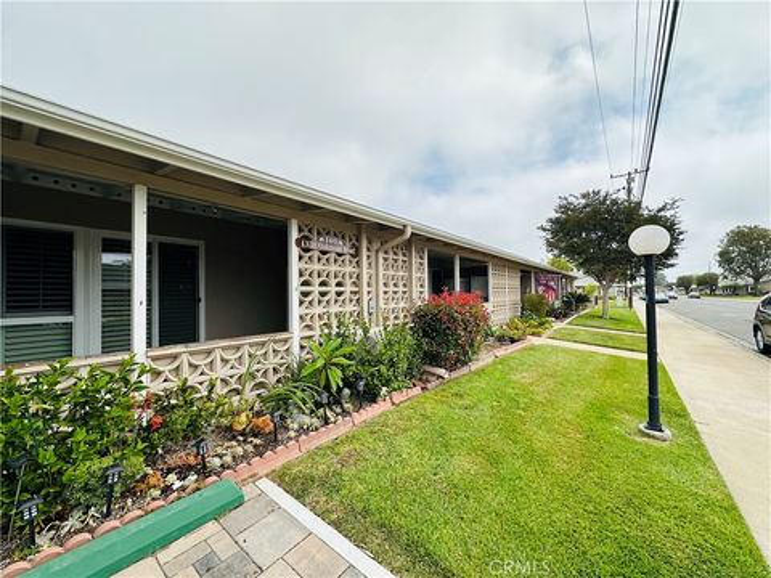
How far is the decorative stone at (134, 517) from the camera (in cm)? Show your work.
Edges: (119, 521), (144, 510)
Physical span ≈ 18.9 cm
Span in pixels = √((144 − 119)² + (521 − 510)²) = 27 px
Focal length ≈ 310 px
Depth = focal length × physical span / span in pixels = 310 × 18.9 / 27 = 217.0 cm
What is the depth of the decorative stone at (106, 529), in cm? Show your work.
Edges: (93, 533), (119, 521)
Physical span ≈ 19.1 cm
Span in pixels = √((119 − 93)² + (533 − 521)²) = 29 px
Depth = focal length × physical span / span in pixels = 310 × 19.1 / 29 = 204.2 cm
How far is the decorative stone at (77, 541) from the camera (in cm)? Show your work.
Edges: (62, 547), (91, 534)
Physical span ≈ 19.6 cm
Span in pixels = √((91 − 62)² + (547 − 534)²) = 32 px
Depth = focal length × physical span / span in pixels = 310 × 19.6 / 32 = 189.9 cm
